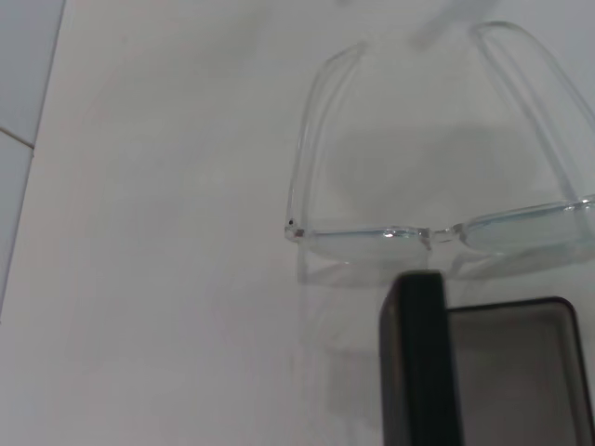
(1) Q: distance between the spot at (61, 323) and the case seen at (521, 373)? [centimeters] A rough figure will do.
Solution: Roughly 29 centimeters
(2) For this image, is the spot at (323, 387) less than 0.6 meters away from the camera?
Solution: Yes
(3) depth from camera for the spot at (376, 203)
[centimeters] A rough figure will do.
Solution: Roughly 31 centimeters
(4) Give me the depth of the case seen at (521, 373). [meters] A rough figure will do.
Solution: Roughly 0.25 meters
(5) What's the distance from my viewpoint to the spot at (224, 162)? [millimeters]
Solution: Roughly 369 millimeters
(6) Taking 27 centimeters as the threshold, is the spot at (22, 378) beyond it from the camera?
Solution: Yes
